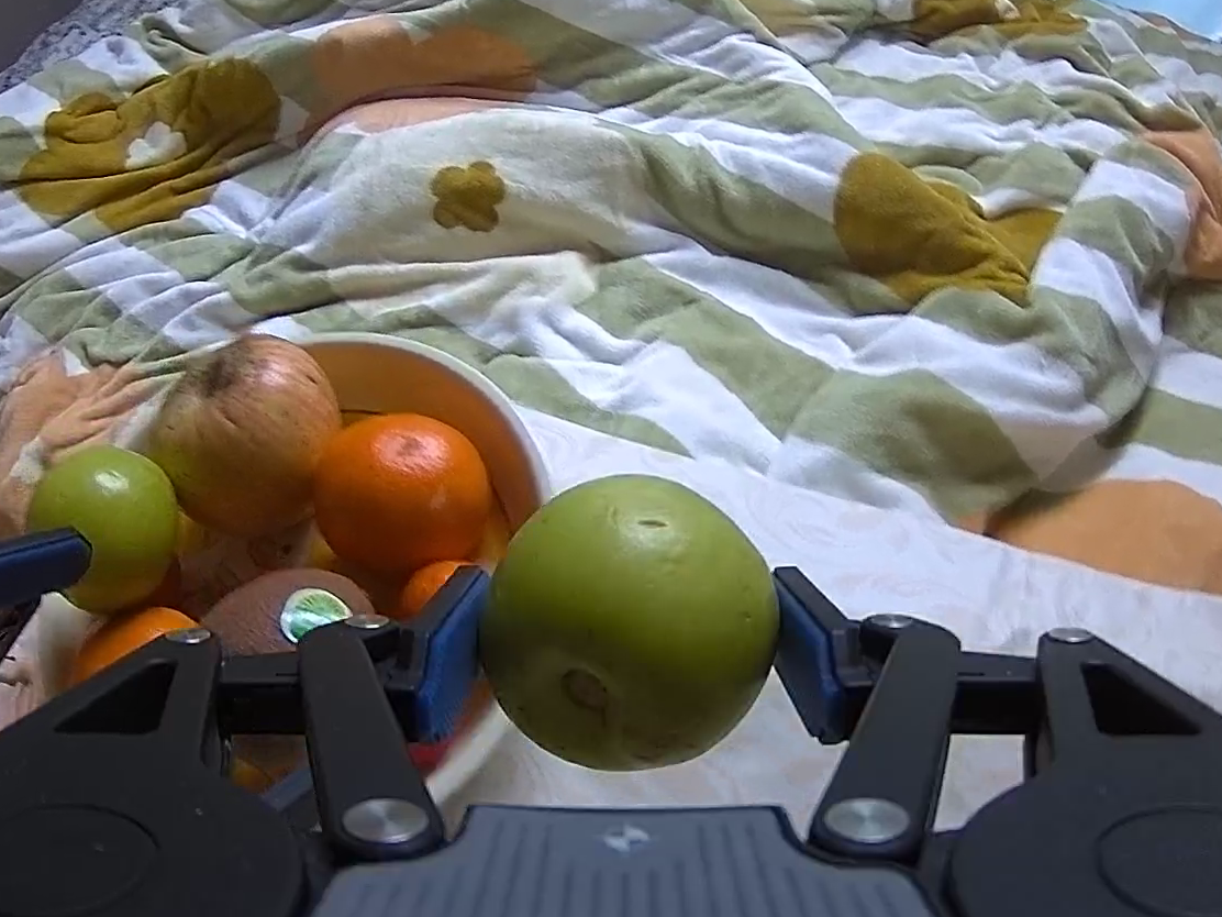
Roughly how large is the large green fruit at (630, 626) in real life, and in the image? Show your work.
Physical size ≈ 4.2 cm
Opposite edges: (502, 562), (759, 690)
Apparent size = √((759 − 502)² + (690 − 562)²) = 287 px
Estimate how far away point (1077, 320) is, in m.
0.46
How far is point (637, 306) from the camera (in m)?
0.59
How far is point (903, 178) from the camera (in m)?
0.58
